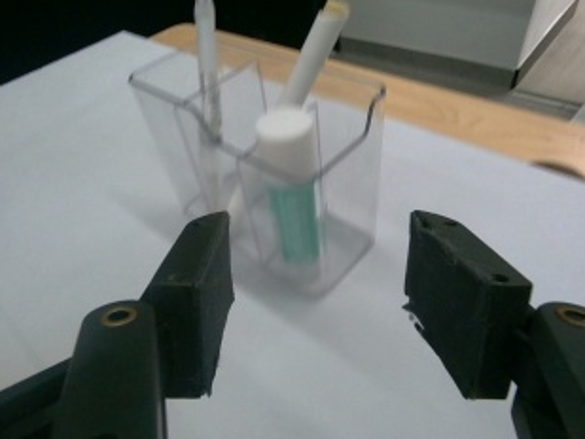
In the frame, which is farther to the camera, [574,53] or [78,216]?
[574,53]

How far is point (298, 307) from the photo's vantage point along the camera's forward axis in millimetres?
225

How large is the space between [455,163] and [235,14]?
1331 mm

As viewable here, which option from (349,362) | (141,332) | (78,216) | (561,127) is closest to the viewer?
(141,332)

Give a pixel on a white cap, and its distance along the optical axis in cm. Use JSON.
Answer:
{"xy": [286, 140], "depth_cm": 17.4}

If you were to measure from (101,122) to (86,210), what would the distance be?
0.423ft

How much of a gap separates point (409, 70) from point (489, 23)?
32.8cm

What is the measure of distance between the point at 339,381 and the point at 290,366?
2.5 cm

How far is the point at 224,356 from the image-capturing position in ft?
0.686

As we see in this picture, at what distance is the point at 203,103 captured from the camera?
212mm

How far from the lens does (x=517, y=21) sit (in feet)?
4.492

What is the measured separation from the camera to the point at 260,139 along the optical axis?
17.9 cm

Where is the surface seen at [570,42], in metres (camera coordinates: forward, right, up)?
(1.698, 1.137, 0.724)

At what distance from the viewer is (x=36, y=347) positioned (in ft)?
0.734

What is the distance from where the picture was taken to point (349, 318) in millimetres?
217

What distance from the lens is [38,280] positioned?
258mm

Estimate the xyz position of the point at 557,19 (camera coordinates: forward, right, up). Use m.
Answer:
(1.645, 1.049, 0.791)

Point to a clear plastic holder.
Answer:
[337,216]

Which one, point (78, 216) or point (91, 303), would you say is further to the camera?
point (78, 216)
